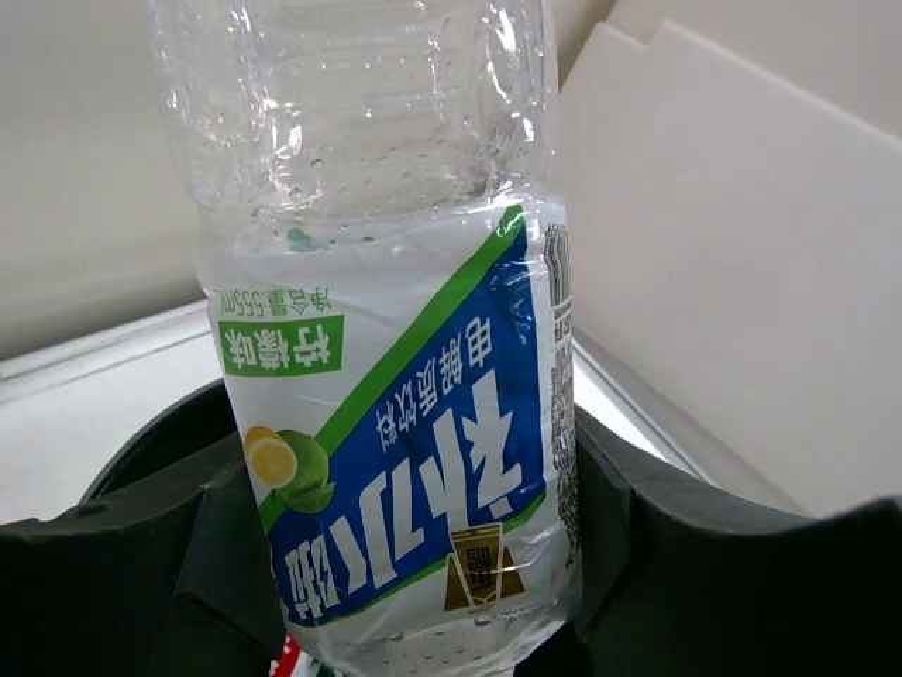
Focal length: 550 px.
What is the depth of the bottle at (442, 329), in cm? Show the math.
Physical span ≈ 5.3 cm
Edge pixels: (217, 343), (570, 322)
Apparent span = √((570 - 217)² + (343 - 322)²) = 354 px
Distance = focal length × physical span / apparent span = 550 × 5.3 / 354 = 8.2 cm
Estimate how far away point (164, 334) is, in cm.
53.5
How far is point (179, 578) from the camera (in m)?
0.073
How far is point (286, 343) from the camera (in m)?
0.077
